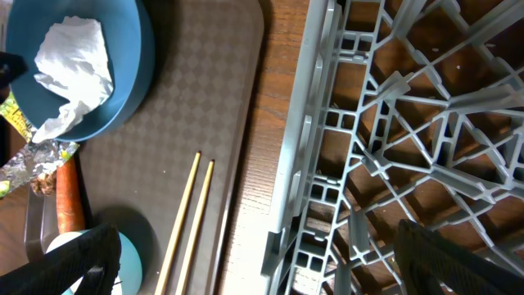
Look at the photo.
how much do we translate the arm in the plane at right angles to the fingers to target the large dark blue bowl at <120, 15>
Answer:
Go 0.165 m left and 0.082 m up.
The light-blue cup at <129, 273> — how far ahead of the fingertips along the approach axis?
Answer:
The light-blue cup at <129, 273> is 0.150 m ahead.
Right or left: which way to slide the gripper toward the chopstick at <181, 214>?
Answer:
Pretty sure it's left.
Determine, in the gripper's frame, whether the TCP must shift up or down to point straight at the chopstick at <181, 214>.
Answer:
Move the gripper down.
